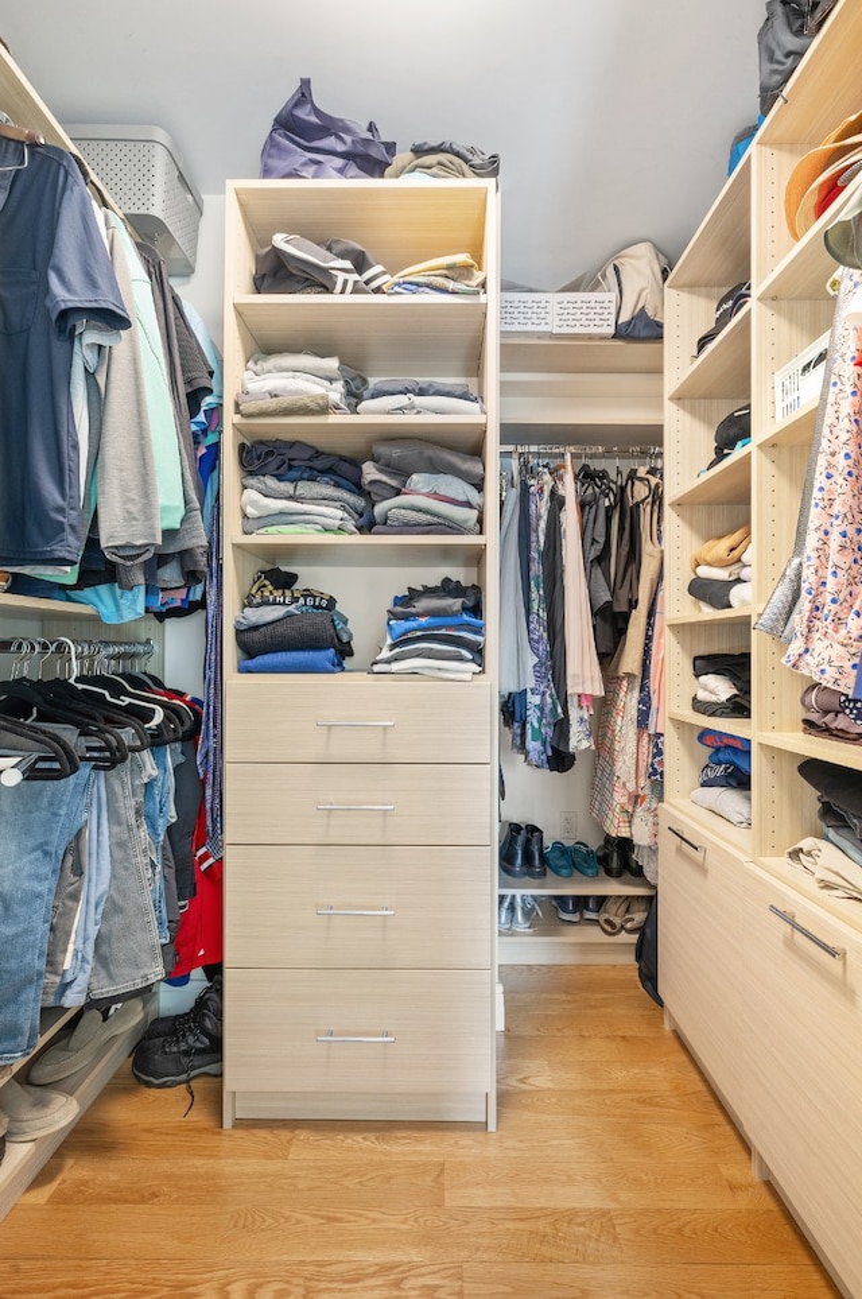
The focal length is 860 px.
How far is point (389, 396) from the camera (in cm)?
190.7
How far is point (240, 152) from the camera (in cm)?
212.8
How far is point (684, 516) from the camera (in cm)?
219.9
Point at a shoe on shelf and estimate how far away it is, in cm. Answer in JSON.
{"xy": [85, 1042], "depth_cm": 183.9}
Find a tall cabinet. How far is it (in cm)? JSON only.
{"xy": [364, 740], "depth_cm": 181.2}
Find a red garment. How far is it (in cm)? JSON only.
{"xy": [201, 910], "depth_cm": 199.1}
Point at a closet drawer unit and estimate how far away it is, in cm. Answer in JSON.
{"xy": [705, 950], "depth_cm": 186.8}
